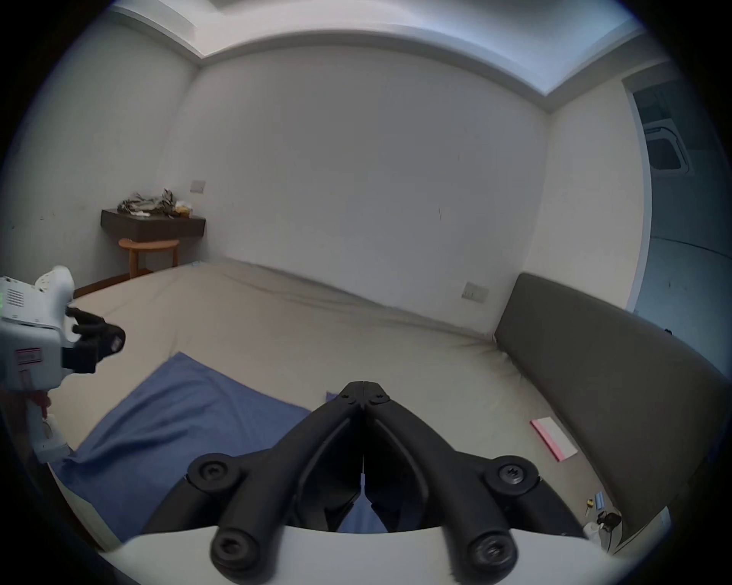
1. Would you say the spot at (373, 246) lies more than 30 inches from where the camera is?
Yes
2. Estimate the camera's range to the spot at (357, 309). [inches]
44.8 inches
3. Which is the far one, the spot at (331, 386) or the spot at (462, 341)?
The spot at (462, 341)
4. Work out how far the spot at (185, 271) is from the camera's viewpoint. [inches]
35.7 inches
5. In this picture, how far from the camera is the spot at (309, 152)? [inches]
45.0 inches
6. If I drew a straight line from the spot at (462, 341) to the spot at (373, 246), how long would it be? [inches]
29.8 inches
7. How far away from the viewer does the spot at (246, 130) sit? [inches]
43.7 inches
